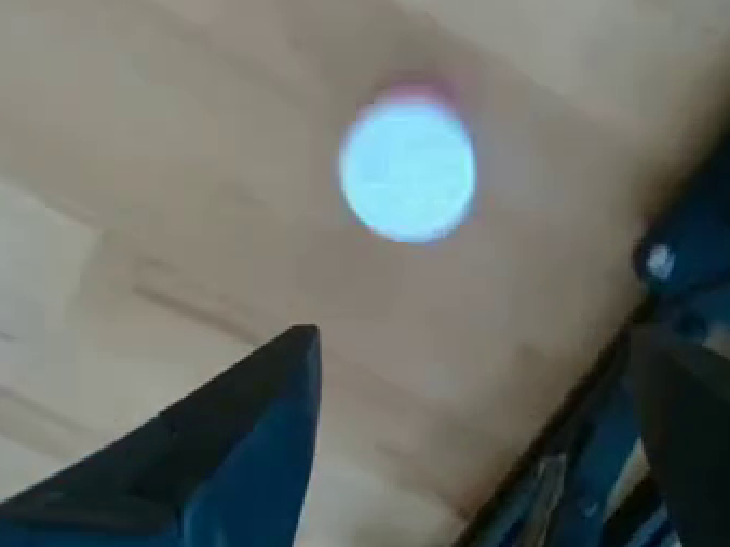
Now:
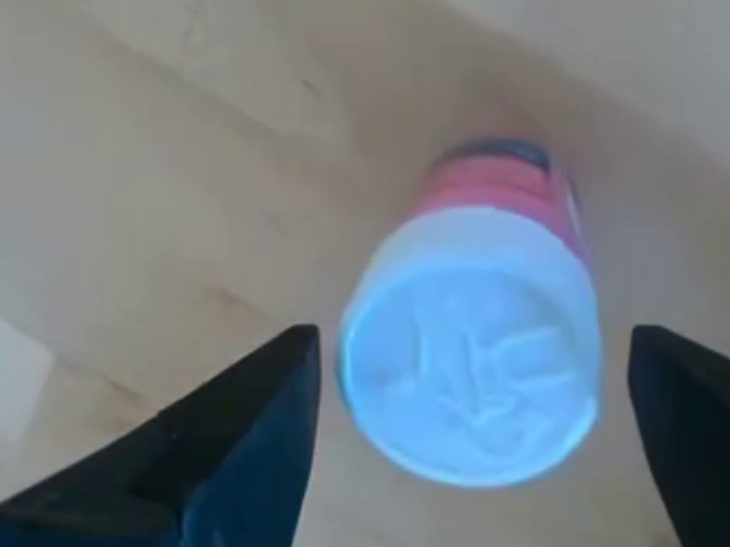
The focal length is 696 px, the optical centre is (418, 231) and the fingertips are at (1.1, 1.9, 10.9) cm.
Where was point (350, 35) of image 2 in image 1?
[322, 13]
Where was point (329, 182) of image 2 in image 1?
[303, 111]
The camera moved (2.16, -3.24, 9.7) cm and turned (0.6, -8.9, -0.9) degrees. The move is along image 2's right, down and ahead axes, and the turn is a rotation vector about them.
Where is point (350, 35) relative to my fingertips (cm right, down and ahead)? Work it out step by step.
Match in image 1: (322, 13)
Lens distortion: small
Corrected for the turn = (322, 13) rotated by (-0.6, 8.9, 0.9) degrees = (434, 22)
Shift in x = 434 - 350 = 84 px
Pixels from centre = 434 - 418 = 16 px
Depth = (focal length · move right - pixels from centre · move ahead) / shift = (696 · 2.16 - 16 · 9.7) / 84 = (1503.36 - 155.2) / 84 = 1348.16 / 84 = 16.0 cm
Right of the camera = (x - centre x) · depth / focal length = (350 - 418) · 16.0 / 696 = -1.6 cm
Down from the camera = (y - centre y) · depth / focal length = (35 - 231) · 16.0 / 696 = -4.5 cm
Offset = (right, down, depth) - fingertips = (-1.6, -4.5, 16.0) - (1.1, 1.9, 10.9) = (-2.7, -6.4, 5.1) cm
If I closed now, would that point be between the fingertips? no
